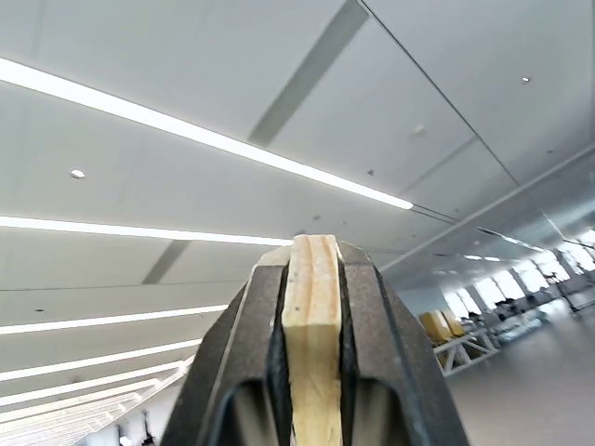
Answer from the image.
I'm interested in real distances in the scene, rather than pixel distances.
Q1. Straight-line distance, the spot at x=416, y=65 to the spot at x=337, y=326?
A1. Roughly 240 centimetres.

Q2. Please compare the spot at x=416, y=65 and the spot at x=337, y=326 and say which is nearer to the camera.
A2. The spot at x=337, y=326.

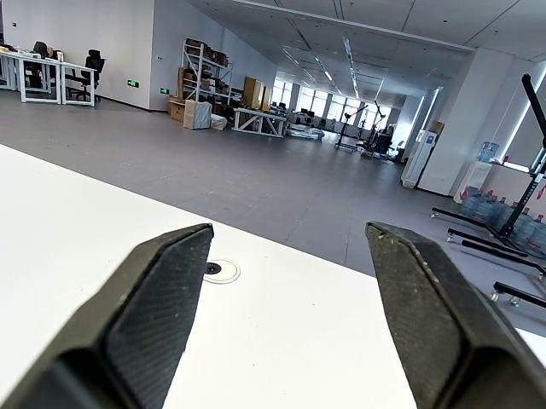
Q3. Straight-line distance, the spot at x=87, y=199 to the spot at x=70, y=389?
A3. Roughly 49 centimetres.

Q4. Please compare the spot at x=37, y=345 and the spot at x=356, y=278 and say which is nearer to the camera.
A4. The spot at x=37, y=345.

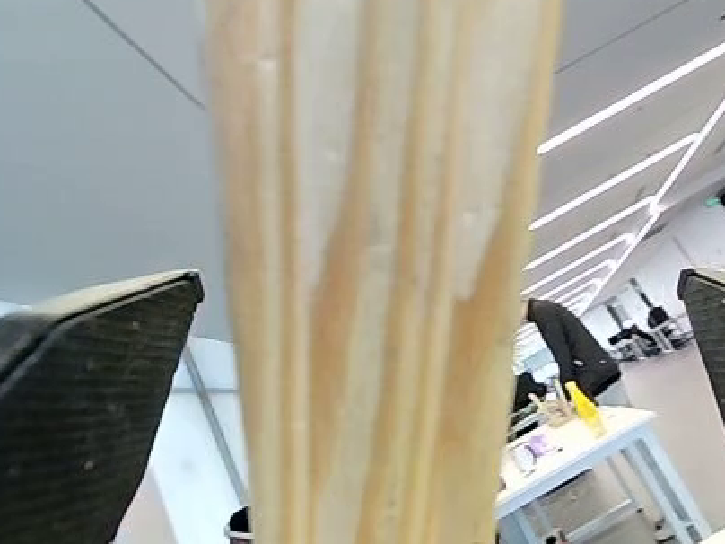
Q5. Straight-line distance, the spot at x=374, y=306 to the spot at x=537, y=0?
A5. Roughly 5 centimetres.

